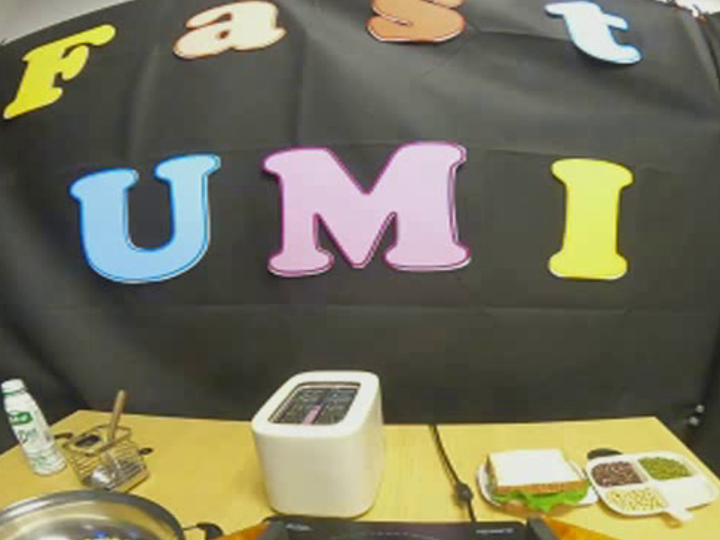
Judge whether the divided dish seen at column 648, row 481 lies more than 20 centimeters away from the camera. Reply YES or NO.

YES.

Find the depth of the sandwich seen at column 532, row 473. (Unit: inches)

About 17.0 inches.

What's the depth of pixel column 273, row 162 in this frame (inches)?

About 33.6 inches from the camera.

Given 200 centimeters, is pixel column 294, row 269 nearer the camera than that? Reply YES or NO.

YES.

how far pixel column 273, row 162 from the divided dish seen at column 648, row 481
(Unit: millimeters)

approx 873 millimeters

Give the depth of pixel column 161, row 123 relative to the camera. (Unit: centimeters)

I'd say 88.0 centimeters.

